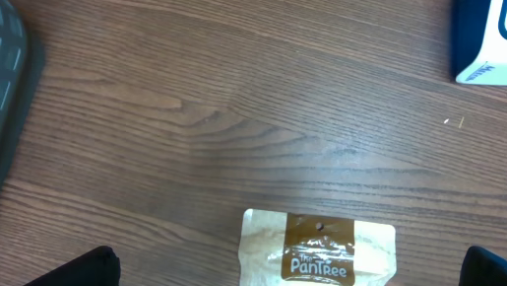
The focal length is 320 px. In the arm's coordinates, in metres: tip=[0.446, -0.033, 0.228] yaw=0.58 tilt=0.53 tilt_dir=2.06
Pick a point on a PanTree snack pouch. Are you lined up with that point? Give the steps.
PanTree snack pouch: pixel (317, 259)
Going straight down, the gripper lands at: (270, 202)
Offset right in the picture ~ 0.046 m
Offset up in the picture ~ -0.053 m
Picture right, in the arm's axes = (cos(yaw), sin(yaw)) = (cos(0.58), sin(0.58)) = (0.836, 0.548)
Picture up, in the arm's axes = (-sin(yaw), cos(yaw)) = (-0.548, 0.836)
Move = offset right * picture right + offset up * picture up = 0.046 * (0.836, 0.548) + (-0.053) * (-0.548, 0.836) = (0.068, -0.019) m
Target = tip + move = (0.446, -0.033) + (0.068, -0.019) = (0.514, -0.052) m
Length of the move = sqrt(0.068**2 + (-0.019)**2) = 0.071 m
Lined up (within 0.02 m)? 0.071 >= 0.02, so no
